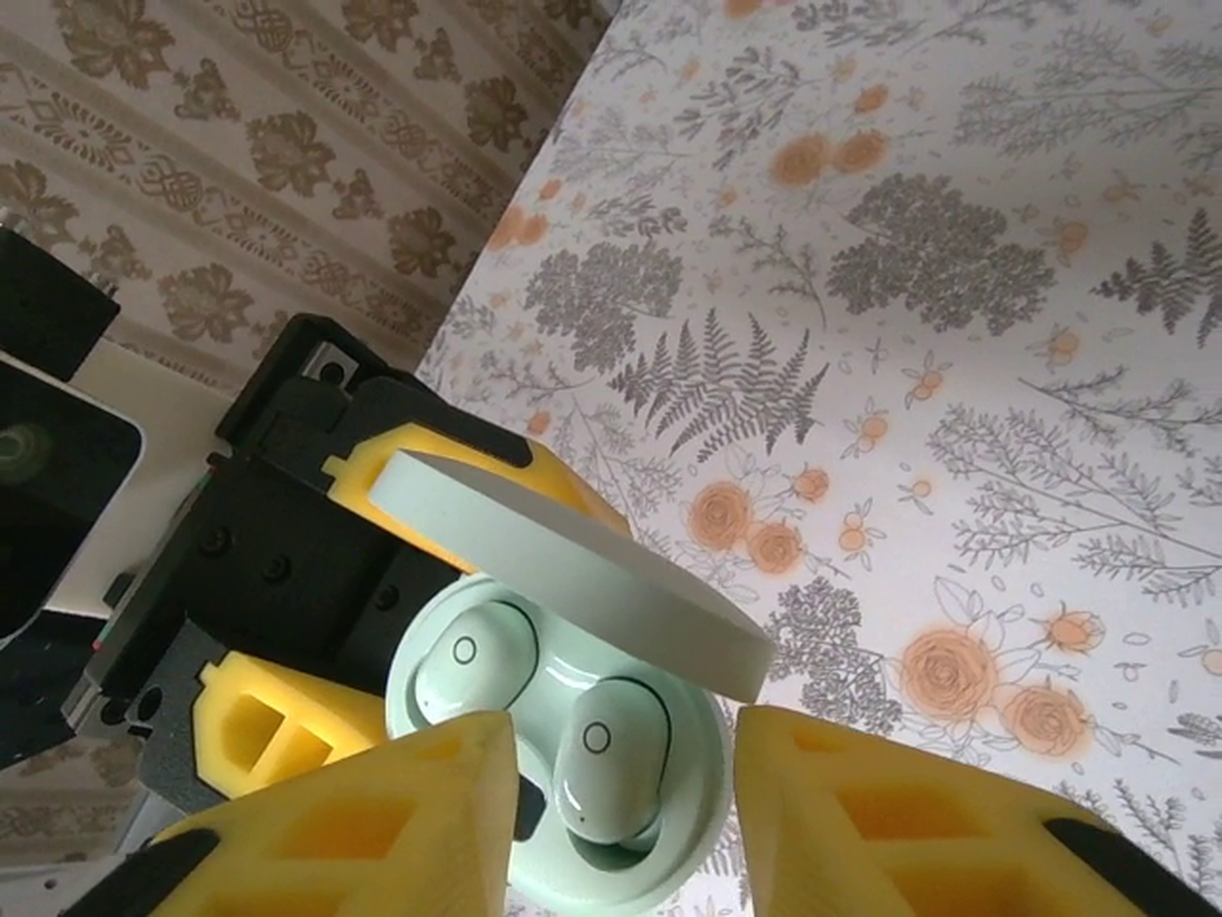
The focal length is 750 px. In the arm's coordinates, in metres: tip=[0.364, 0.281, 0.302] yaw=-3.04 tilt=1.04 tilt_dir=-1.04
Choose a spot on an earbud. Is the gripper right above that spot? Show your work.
Earbud: at (617, 730)
Spot straight below the gripper: (673, 748)
Error right in the picture ≈ -0.007 m
Error up in the picture ≈ 0.003 m
Picture right, in the arm's axes = (cos(yaw), sin(yaw)) = (cos(-3.04), sin(-3.04)) = (-0.995, -0.101)
Picture up, in the arm's axes = (-sin(yaw), cos(yaw)) = (0.101, -0.995)
Move = error right × picture right + error up × picture up = -0.007 × (-0.995, -0.101) + 0.003 × (0.101, -0.995) = (0.007, -0.002) m
New position = tip + move = (0.364, 0.281) + (0.007, -0.002) = (0.371, 0.279) m
Length of the move = √(0.007² + (-0.002)²) = 0.007 m
Lined up (within 0.02 m)? 0.007 < 0.02, so yes
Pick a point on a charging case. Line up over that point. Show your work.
Charging case: at (613, 610)
Spot straight below the gripper: (673, 748)
Error right in the picture ≈ 0.012 m, after correcting for the viewing angle (in raw pixels, the point is left of the landing spot)
Error up in the picture ≈ 0.011 m
Picture right, in the arm's axes = (cos(yaw), sin(yaw)) = (cos(-3.04), sin(-3.04)) = (-0.995, -0.101)
Picture up, in the arm's axes = (-sin(yaw), cos(yaw)) = (0.101, -0.995)
Move = error right × picture right + error up × picture up = 0.012 × (-0.995, -0.101) + 0.011 × (0.101, -0.995) = (-0.011, -0.012) m
New position = tip + move = (0.364, 0.281) + (-0.011, -0.012) = (0.353, 0.269) m
Length of the move = √((-0.011)² + (-0.012)²) = 0.016 m
Lined up before moving (within 0.02 m)? 0.016 < 0.02, so yes
